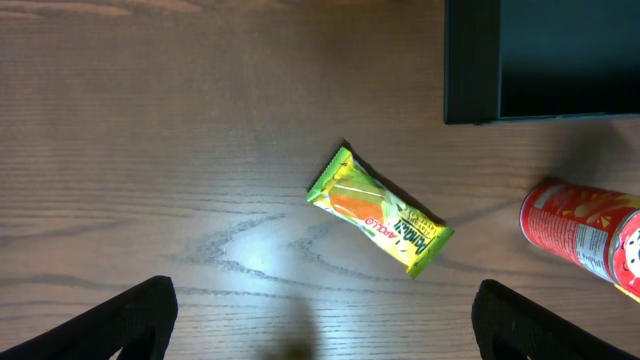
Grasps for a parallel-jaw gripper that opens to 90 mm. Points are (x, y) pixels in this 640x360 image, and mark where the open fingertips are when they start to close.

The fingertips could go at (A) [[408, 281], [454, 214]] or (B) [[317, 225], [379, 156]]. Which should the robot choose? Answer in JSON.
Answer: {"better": "B", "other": "off_balance"}

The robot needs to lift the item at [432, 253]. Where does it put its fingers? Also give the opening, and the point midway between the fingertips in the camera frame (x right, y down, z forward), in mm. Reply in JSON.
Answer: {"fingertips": [[357, 241], [401, 184]], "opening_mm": 67, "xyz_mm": [52, 31, 299]}

